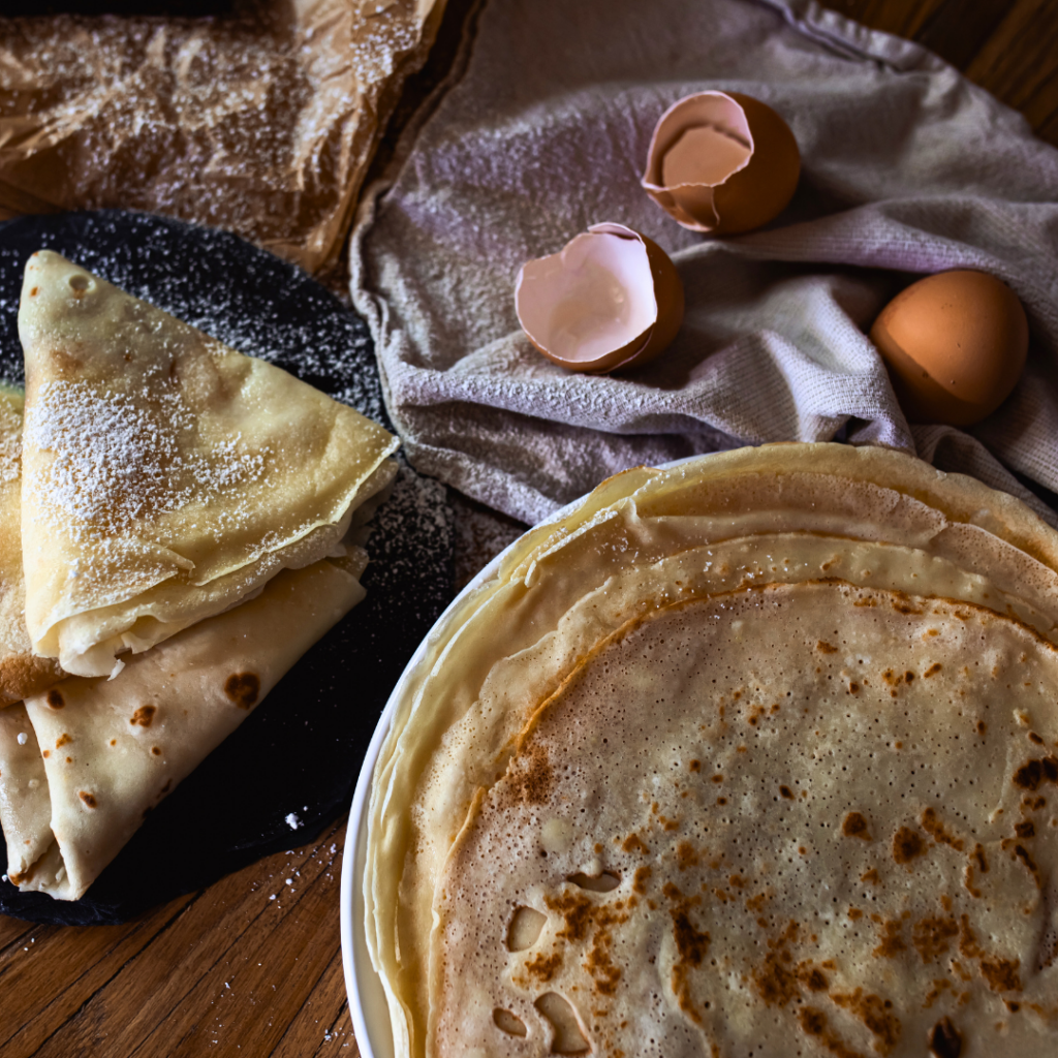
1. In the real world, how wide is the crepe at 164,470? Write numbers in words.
Four inches
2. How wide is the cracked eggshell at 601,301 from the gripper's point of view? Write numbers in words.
Two inches
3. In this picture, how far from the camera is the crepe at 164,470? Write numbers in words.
Thirteen inches
